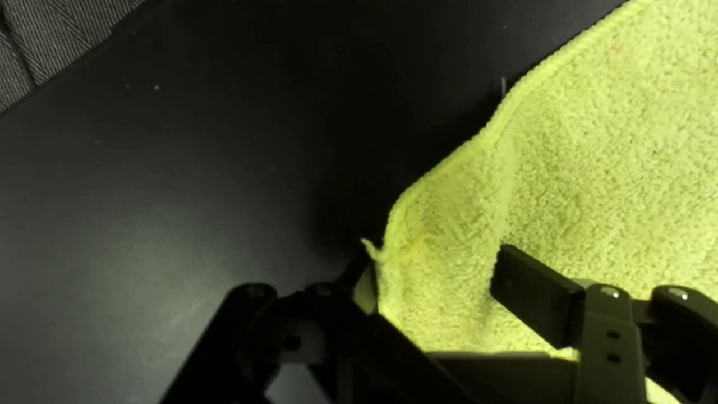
[request] If I'm looking through this camera, how far away is pixel (300,69) (centimeters)?
[reply] It's roughly 14.4 cm from the lens.
[request] which is nearer, pixel (495,142) or pixel (40,354)
[reply] I'd say pixel (495,142).
[request] Range to pixel (509,40) (centimeters)?
[reply] Pixel (509,40) sits about 14.2 cm away.
[request] How far from the camera would you say pixel (639,26) is (centimeters)?
[reply] 13.7 cm or so.
